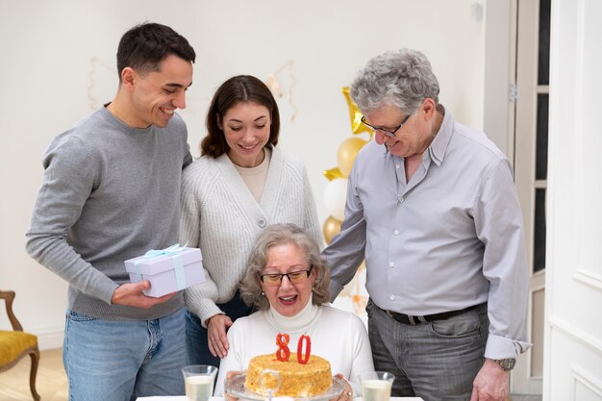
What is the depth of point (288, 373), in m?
1.87
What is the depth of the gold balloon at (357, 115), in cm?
434.0
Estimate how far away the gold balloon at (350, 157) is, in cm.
451.6
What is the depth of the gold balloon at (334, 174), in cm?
472.3
